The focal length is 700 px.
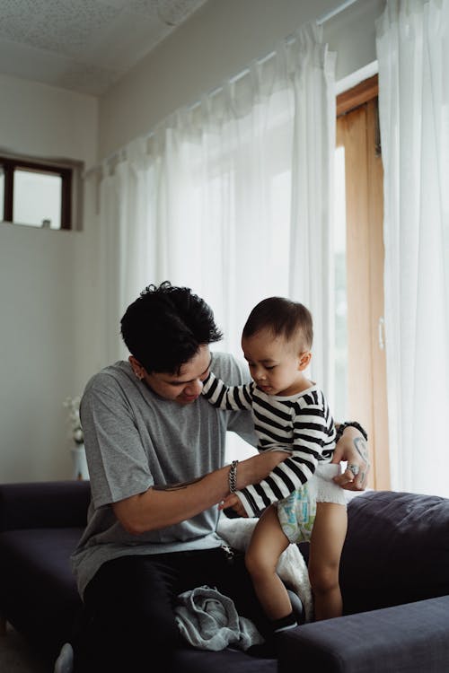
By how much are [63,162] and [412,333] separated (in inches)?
127

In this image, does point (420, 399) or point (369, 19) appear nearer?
point (420, 399)

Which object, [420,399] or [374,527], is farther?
[420,399]

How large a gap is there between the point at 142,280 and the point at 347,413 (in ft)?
5.19

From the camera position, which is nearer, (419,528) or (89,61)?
(419,528)

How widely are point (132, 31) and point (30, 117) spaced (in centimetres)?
105

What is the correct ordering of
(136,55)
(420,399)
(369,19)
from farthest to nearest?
(136,55)
(369,19)
(420,399)

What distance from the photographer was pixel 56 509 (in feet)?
9.79

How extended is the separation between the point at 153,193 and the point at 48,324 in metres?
1.18

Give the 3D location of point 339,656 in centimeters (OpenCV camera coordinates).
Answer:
(19, 53, 117)

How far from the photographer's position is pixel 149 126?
417cm

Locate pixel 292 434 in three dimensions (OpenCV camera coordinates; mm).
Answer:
(160, 233, 1661)

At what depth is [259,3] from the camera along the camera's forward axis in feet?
10.5

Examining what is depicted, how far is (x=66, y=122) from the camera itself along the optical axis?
4723mm

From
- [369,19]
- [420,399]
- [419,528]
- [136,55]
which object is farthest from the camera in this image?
[136,55]

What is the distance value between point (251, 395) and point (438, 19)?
4.41 ft

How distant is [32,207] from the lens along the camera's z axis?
4.61 meters

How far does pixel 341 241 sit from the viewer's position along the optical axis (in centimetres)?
304

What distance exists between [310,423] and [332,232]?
3.91 feet

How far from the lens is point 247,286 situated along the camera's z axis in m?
3.07

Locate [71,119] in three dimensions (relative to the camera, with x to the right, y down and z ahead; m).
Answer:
(-1.04, -1.47, 4.75)

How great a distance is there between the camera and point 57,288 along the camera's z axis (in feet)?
15.1

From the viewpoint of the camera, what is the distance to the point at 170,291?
1.74 metres
